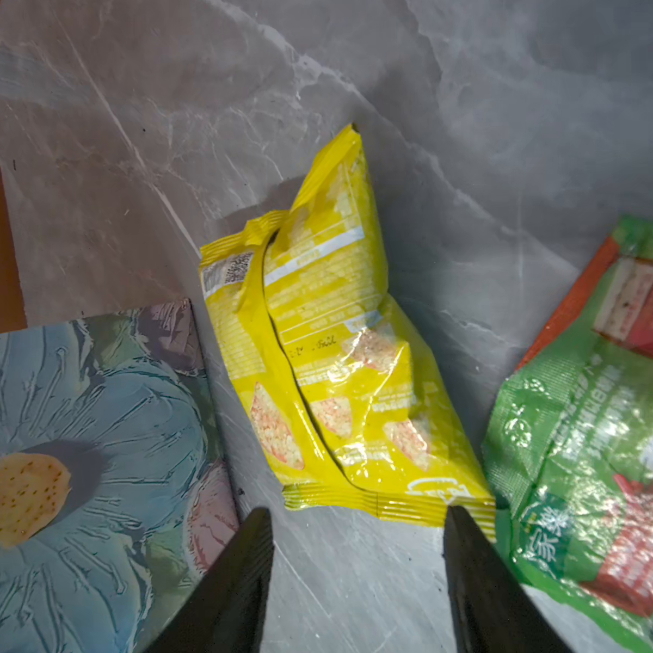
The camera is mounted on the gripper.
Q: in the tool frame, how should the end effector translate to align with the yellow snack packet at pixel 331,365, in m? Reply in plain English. 0.011 m left and 0.012 m up to line up with the yellow snack packet at pixel 331,365.
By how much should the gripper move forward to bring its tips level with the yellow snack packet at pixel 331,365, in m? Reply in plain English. 0.052 m or so.
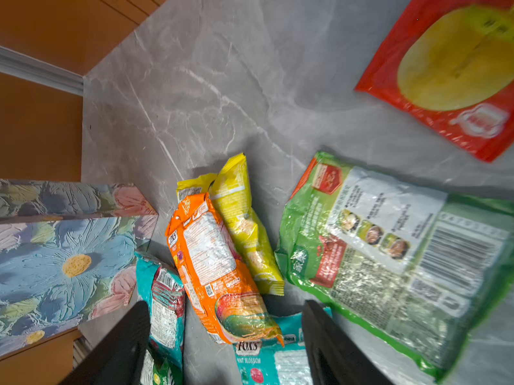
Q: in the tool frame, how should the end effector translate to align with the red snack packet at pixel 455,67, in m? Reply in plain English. 0.152 m right and 0.091 m up to line up with the red snack packet at pixel 455,67.
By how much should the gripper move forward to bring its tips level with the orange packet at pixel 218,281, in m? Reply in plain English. 0.100 m or so.
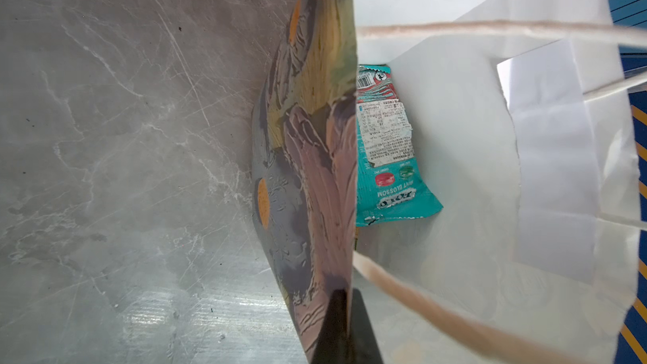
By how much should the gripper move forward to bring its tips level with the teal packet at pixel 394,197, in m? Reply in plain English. 0.148 m or so.
